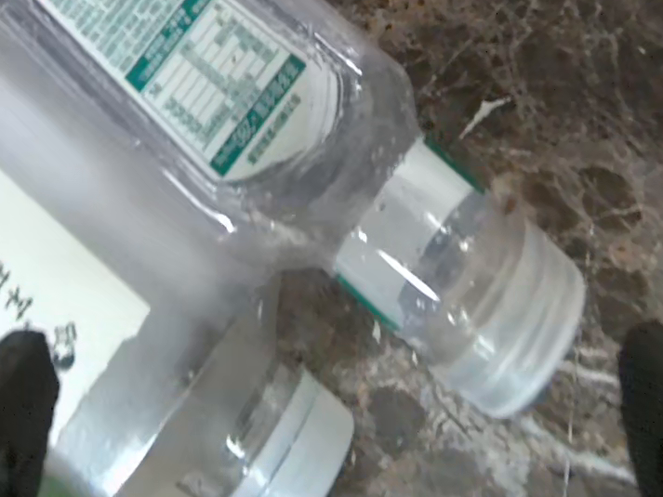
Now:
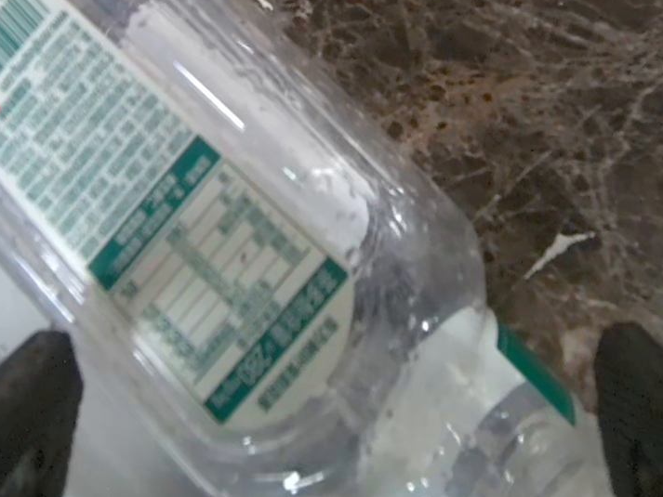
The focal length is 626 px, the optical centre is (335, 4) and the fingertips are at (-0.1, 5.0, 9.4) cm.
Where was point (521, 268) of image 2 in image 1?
[456, 131]
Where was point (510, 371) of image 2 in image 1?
[442, 166]
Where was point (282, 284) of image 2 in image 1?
[260, 75]
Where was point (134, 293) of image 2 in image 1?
[158, 91]
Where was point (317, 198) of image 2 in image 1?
[283, 19]
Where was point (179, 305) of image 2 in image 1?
[190, 96]
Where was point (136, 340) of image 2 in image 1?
[160, 123]
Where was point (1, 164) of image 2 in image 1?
[63, 13]
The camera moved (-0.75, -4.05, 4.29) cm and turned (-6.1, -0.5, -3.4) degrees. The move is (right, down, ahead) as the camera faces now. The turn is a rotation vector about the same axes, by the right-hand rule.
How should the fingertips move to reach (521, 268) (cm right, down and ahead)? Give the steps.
Match in image 1: (456, 131)
Lens distortion: small
Without the rotation = (456, 131) rotated by (6.1, 0.5, 3.4) degrees = (454, 70)
Parallax in y = 70 - 268 = -198 px
Pixels from centre = 70 - 4 = 66 px
Depth = (focal length × move down - pixels from centre × move ahead) / parallax = (626 × (-4.05) - 66 × 4.29) / (-198) = (-2535.3 - 283.14) / (-198) = -2818.44 / (-198) = 14.2 cm
Right of the camera ≈ 4.2 cm
Down from the camera ≈ 5.6 cm
From the fingertips = (right, down, depth) - fingertips = (4.2, 5.6, 14.2) - (-0.1, 5.0, 9.4) = (4.3, 0.6, 4.8) cm
If I closed now, would that point be between the fingertips? no
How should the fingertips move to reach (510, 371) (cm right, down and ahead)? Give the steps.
Match in image 1: (442, 166)
Lens distortion: small
Without the rotation = (442, 166) rotated by (6.1, 0.5, 3.4) degrees = (438, 103)
Parallax in y = 103 - 371 = -268 px
Pixels from centre = 103 - 4 = 99 px
Depth = (focal length × move down - pixels from centre × move ahead) / parallax = (626 × (-4.05) - 99 × 4.29) / (-268) = (-2535.3 - 424.71) / (-268) = -2960.01 / (-268) = 11.0 cm
Right of the camera ≈ 3.1 cm
Down from the camera ≈ 6.1 cm
From the fingertips = (right, down, depth) - fingertips = (3.1, 6.1, 11.0) - (-0.1, 5.0, 9.4) = (3.2, 1.1, 1.6) cm
If I closed now, would that point be between the fingertips? maybe
